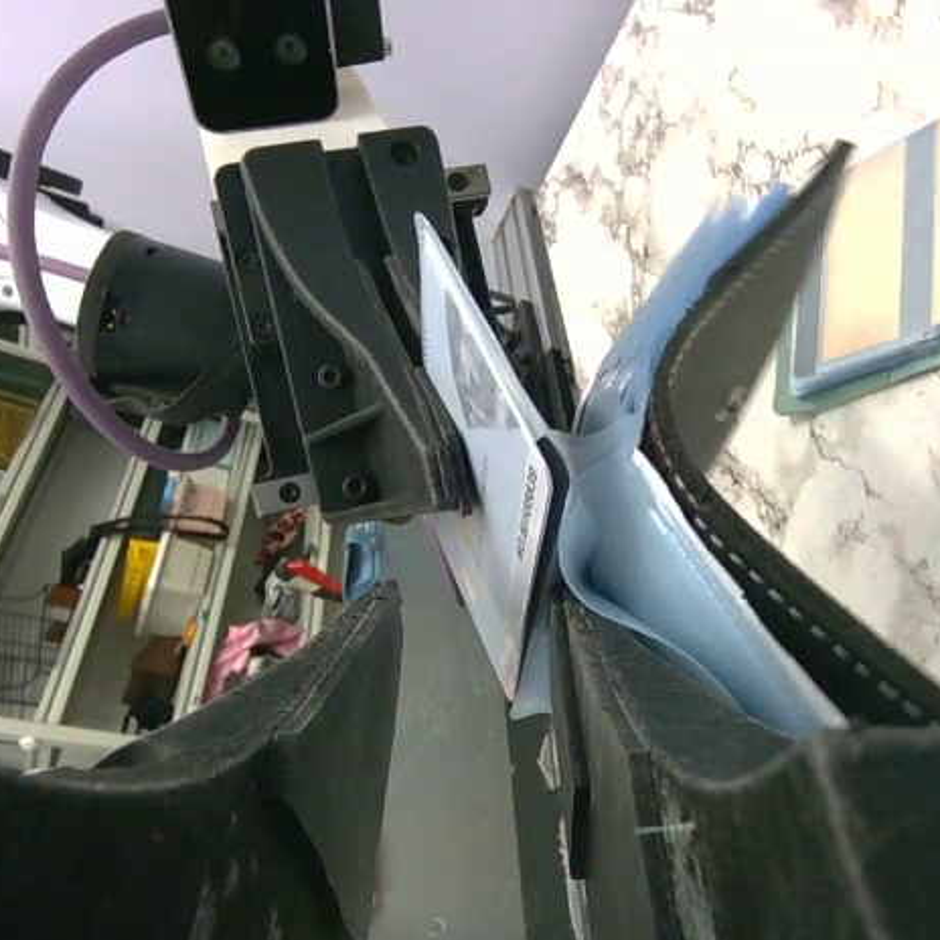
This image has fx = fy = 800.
Which direction and how far sideways to align the fingertips with the thin white credit card? Tell me briefly.
0.1 in right or so.

Need depth of the thin white credit card from the camera. Tell me briefly.
5.7 in.

